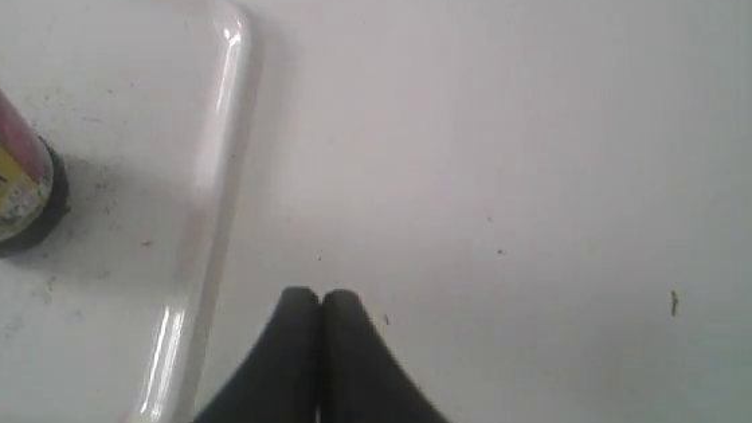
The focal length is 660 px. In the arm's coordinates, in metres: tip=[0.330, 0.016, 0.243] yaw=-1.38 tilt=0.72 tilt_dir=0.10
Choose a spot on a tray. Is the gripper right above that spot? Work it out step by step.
Tray: pixel (46, 356)
Going straight down, the gripper lands at: (273, 390)
Offset right in the image: about -0.114 m
Offset up in the image: about 0.015 m
Image right, in the arm's axes = (cos(yaw), sin(yaw)) = (cos(-1.38), sin(-1.38)) = (0.190, -0.982)
Image up, in the arm's axes = (-sin(yaw), cos(yaw)) = (0.982, 0.190)
Move = offset right * image right + offset up * image up = -0.114 * (0.190, -0.982) + 0.015 * (0.982, 0.190) = (-0.007, 0.115) m
Goal = tip + move = (0.330, 0.016) + (-0.007, 0.115) = (0.323, 0.131) m
Distance to move = sqrt((-0.007)^2 + 0.115^2) = 0.115 m
Lined up (within 0.02 m)? 0.115 >= 0.02, so no
